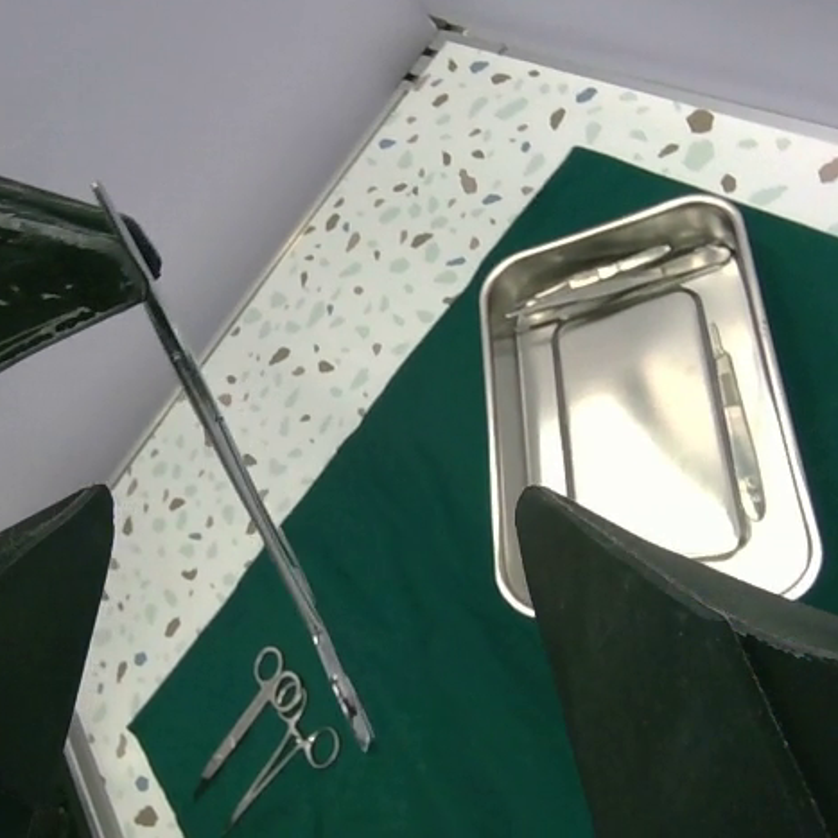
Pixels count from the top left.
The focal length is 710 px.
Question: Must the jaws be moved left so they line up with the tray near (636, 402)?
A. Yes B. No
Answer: B

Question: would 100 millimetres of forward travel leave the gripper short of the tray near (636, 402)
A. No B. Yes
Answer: B

